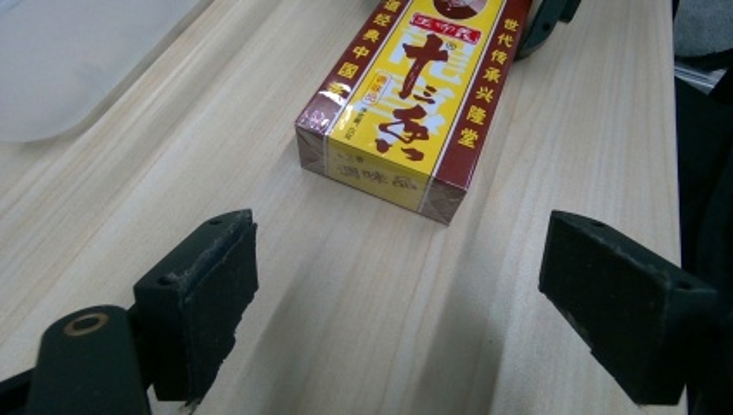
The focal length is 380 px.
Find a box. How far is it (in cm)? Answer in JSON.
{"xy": [393, 123], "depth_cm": 12.5}
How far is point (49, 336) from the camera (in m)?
0.06
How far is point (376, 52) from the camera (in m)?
0.14
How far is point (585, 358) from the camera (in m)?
0.12
